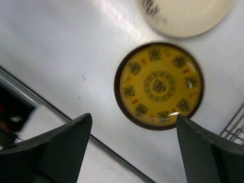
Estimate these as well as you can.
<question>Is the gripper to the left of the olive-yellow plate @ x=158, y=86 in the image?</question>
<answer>yes</answer>
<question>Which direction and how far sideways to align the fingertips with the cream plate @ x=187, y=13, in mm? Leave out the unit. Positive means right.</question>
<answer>79</answer>
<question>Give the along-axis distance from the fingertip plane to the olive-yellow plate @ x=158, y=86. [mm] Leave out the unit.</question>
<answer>124</answer>
